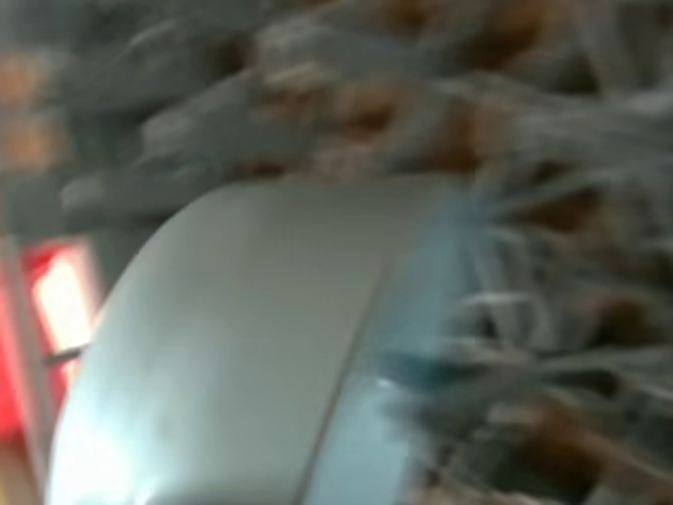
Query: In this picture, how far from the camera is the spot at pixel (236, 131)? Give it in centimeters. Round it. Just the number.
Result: 30
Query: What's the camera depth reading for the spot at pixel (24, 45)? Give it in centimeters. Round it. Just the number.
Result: 31
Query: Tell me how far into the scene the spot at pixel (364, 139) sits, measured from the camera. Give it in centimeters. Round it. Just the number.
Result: 26
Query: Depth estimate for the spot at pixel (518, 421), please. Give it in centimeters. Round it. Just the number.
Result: 24
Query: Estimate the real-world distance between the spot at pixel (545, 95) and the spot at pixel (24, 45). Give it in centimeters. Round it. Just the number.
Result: 23
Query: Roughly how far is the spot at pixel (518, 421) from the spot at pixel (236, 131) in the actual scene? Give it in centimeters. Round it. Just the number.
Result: 16
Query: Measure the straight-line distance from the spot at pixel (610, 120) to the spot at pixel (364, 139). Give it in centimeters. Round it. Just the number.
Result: 8
